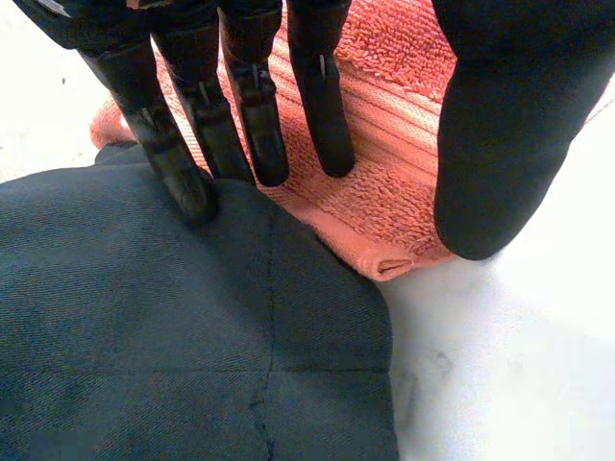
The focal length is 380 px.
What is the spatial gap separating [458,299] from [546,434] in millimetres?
35

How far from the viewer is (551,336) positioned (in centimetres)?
8.2

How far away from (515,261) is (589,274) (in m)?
0.016

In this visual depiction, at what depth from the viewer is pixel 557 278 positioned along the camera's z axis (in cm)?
8.8

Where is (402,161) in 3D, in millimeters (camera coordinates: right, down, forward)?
(35, -27, 142)

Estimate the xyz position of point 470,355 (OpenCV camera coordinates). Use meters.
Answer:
(0.039, 0.030, 0.091)

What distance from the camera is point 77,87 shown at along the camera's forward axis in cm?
51.3

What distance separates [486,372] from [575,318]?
0.073 feet

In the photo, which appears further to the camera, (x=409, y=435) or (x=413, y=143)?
(x=413, y=143)

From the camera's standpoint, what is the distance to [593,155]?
10.0 centimetres

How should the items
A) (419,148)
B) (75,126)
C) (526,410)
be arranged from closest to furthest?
(526,410), (419,148), (75,126)

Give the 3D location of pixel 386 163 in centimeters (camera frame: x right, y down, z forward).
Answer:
(3.0, -2.7, 14.4)

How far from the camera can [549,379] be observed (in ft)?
0.257

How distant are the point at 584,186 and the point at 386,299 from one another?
60 mm

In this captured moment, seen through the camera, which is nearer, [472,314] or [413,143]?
[472,314]

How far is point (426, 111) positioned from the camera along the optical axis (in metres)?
0.145

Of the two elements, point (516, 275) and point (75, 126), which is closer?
point (516, 275)

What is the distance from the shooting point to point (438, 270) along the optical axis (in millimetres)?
109

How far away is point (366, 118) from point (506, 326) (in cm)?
9.6

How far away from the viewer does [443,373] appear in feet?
0.304

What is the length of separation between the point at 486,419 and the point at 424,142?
0.095 meters

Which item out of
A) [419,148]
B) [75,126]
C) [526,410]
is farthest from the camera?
[75,126]

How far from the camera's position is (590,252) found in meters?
0.087
